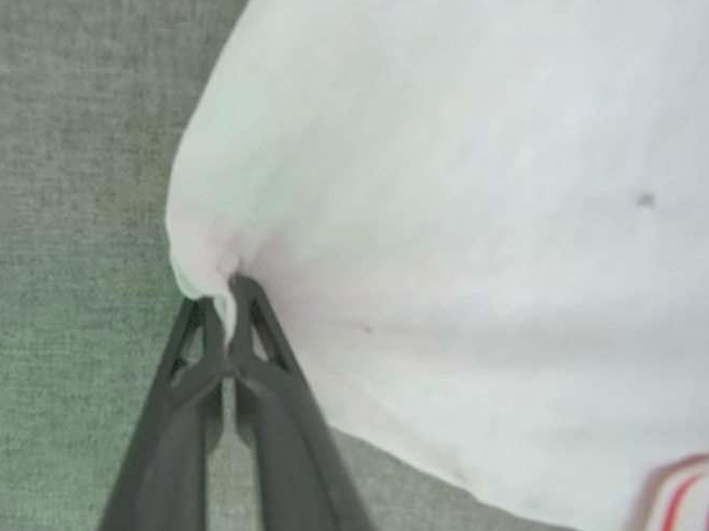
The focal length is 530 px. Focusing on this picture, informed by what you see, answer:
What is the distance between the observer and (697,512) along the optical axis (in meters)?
0.14

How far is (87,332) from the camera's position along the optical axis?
9.2 cm

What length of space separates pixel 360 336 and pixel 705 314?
6.8cm

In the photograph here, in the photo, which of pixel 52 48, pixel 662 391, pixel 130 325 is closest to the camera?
pixel 52 48

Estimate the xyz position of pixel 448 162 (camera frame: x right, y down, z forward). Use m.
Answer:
(0.016, -0.018, 0.094)

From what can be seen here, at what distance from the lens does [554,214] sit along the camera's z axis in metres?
0.10

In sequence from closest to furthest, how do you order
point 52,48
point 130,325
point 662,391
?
point 52,48 → point 130,325 → point 662,391

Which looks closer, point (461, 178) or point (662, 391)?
point (461, 178)

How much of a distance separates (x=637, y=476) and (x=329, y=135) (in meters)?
0.11

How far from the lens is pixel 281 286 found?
0.318ft

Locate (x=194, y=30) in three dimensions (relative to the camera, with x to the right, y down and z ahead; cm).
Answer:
(-2.5, -3.7, 7.7)

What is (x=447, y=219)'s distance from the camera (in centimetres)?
9.8

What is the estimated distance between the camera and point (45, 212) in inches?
3.20

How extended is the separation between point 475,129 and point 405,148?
1.2 centimetres

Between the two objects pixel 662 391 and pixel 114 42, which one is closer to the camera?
pixel 114 42

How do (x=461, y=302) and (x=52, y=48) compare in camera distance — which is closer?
(x=52, y=48)

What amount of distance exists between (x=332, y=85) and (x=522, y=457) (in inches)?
3.55

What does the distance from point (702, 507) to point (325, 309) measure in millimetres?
105

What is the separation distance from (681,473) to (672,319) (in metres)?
0.04

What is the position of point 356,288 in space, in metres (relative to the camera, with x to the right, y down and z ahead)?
(0.000, 0.004, 0.099)

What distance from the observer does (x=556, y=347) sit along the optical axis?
0.376 feet

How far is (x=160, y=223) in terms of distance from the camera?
87mm

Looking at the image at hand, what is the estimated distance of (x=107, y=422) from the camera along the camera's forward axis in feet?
0.33
